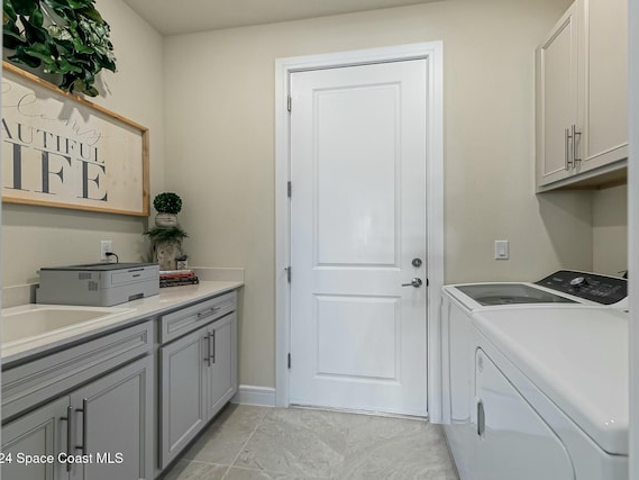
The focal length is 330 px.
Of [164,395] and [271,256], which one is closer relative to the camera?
[164,395]

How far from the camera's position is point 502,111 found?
1986mm

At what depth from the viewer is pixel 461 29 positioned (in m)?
2.02

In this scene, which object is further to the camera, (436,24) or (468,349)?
(436,24)

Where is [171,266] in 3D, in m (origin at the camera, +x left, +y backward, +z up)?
(1.01, -2.27, -0.18)

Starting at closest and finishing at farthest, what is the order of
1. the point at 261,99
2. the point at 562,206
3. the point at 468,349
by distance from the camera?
the point at 468,349 → the point at 562,206 → the point at 261,99

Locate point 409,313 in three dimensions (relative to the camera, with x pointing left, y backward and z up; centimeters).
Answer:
(-58, -209, -47)

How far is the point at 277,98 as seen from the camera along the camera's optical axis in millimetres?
2267

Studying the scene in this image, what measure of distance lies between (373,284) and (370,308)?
16 centimetres

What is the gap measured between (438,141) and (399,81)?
47 centimetres

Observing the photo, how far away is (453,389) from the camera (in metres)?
1.67

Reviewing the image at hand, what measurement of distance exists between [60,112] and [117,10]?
2.87ft

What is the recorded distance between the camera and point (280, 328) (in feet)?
7.44

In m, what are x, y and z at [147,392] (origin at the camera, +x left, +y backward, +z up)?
(0.75, -1.45, -0.67)

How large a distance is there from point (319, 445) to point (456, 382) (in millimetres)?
849

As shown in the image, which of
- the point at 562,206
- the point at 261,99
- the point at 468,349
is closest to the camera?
the point at 468,349

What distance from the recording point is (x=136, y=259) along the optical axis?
7.32 feet

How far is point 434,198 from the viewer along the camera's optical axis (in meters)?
2.05

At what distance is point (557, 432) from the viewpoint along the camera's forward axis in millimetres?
632

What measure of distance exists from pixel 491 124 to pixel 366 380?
1823 mm

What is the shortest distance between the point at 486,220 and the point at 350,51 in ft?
4.63

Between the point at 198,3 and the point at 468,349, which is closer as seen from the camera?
the point at 468,349

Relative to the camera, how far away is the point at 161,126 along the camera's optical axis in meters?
2.46
